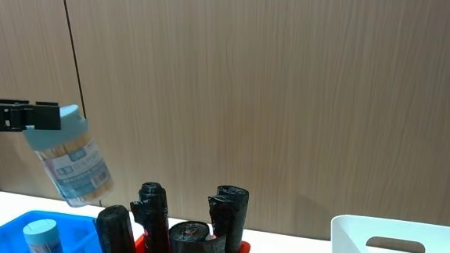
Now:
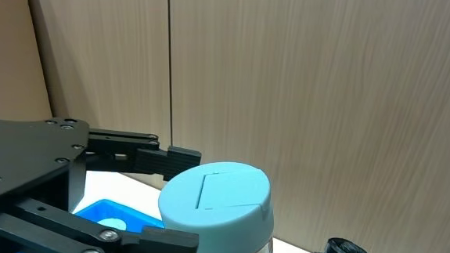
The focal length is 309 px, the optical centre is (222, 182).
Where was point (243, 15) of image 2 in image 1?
[134, 40]
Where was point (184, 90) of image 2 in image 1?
[96, 108]
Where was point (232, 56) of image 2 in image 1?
[132, 73]
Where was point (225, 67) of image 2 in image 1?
[128, 83]
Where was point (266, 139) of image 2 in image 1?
[171, 137]
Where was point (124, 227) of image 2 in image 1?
[53, 225]
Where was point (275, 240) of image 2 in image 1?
hidden
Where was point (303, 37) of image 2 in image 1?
[182, 51]
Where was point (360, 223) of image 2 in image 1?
[256, 189]
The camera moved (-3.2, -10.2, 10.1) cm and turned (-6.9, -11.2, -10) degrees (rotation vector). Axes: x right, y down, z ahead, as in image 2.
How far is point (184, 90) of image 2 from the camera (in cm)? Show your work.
Match in image 1: (96, 108)
Lens distortion: small
With the camera's turn undone = (96, 108) rotated by (6.9, 11.2, 10) degrees = (176, 57)
Shift in y = 57 - 90 = -33 px
Pixels from centre = 57 - 182 = -125 px
Depth = (focal length · move down - pixels from centre · move ahead) / shift = (309 · (-10.2) - (-125) · 10.1) / (-33) = (-3151.8 - (-1262.5)) / (-33) = -1889.3 / (-33) = 57.3 cm
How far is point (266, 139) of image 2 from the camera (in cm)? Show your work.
Match in image 1: (171, 137)
Lens distortion: small
With the camera's turn undone = (171, 137) rotated by (6.9, 11.2, 10) degrees = (243, 96)
Shift in y = 96 - 139 = -43 px
Pixels from centre = 96 - 182 = -86 px
Depth = (focal length · move down - pixels from centre · move ahead) / shift = (309 · (-10.2) - (-86) · 10.1) / (-43) = (-3151.8 - (-868.6)) / (-43) = -2283.2 / (-43) = 53.1 cm
